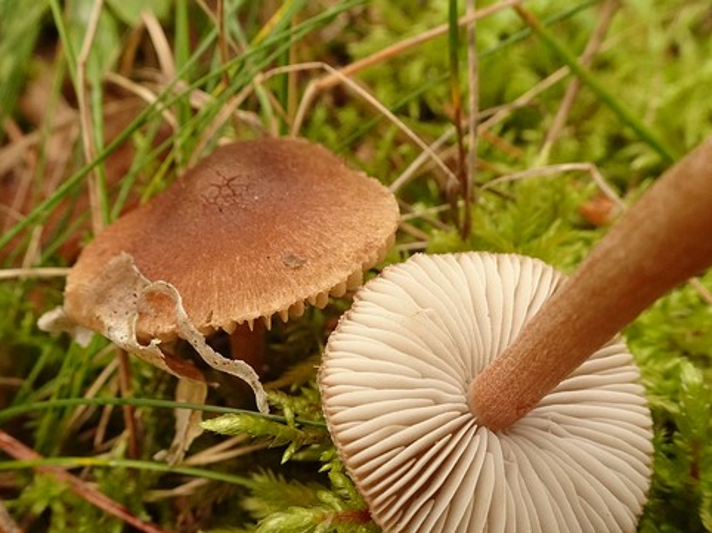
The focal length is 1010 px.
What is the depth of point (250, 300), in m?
0.09
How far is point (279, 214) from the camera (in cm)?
9.3
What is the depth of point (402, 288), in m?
0.09
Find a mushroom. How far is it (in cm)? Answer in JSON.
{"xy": [231, 254], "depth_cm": 9.0}
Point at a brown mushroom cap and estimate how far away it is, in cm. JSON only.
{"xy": [467, 465], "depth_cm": 8.3}
